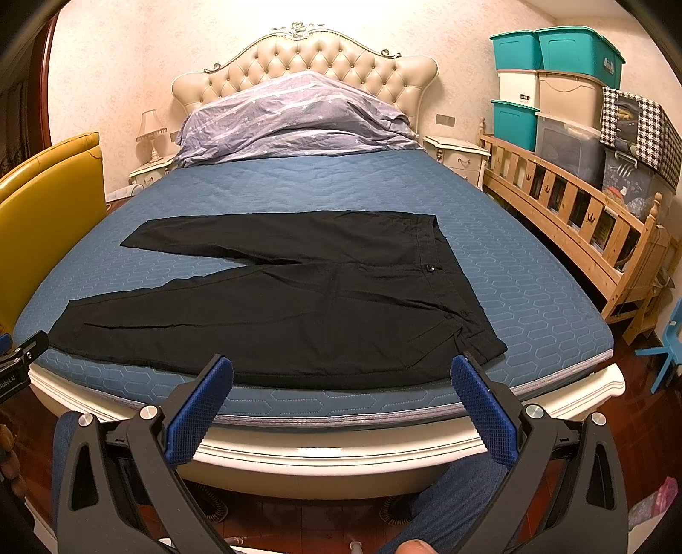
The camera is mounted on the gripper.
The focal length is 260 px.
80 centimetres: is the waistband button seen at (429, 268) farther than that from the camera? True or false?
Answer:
false
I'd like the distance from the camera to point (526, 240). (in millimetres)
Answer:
From the viewpoint of this photo, point (526, 240) is 608 millimetres away.
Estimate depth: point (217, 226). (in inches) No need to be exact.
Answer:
The camera is separated from point (217, 226) by 24 inches.
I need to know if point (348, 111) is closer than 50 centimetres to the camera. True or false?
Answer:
false
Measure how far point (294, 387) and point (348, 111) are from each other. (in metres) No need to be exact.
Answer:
The 3D distance between point (294, 387) and point (348, 111) comes to 1.41 metres.
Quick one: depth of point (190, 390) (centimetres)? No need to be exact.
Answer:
Relative to the camera, point (190, 390) sits at a depth of 8 centimetres.
